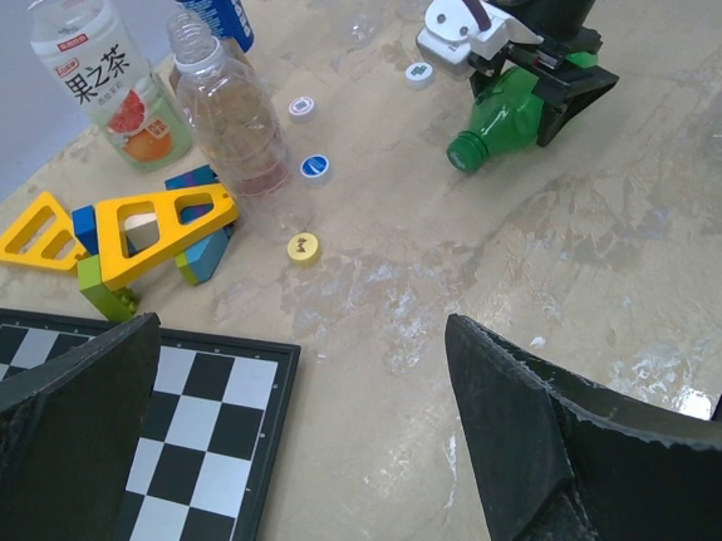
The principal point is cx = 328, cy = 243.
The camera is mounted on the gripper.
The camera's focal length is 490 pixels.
### Determine the 3D coordinates of the bottle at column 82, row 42 in the camera frame, defined as x right, y down, z forward, and express them in cm.
(-21.5, -17.7, 42.4)

